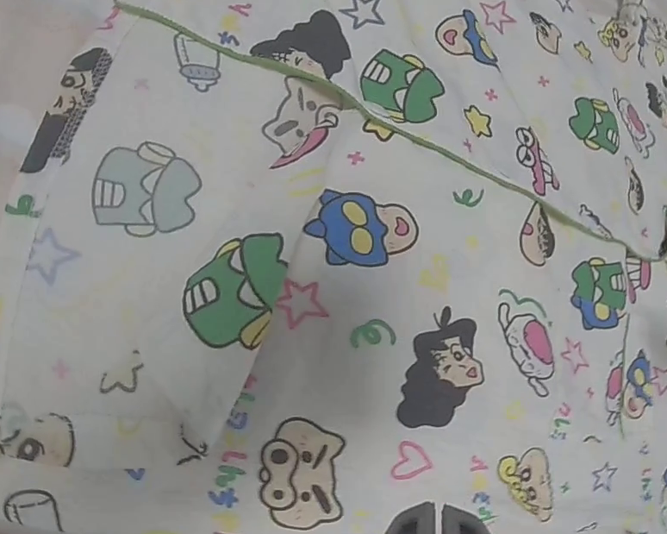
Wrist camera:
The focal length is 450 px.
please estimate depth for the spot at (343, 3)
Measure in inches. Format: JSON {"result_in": 9.5}
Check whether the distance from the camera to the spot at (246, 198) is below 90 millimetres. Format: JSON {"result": false}
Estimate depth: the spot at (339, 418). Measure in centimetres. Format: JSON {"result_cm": 20.4}
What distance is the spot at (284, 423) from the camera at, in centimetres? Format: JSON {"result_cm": 19.6}
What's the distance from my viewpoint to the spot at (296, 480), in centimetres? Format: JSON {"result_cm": 19.0}
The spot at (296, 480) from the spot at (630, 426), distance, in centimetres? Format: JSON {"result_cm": 24.2}
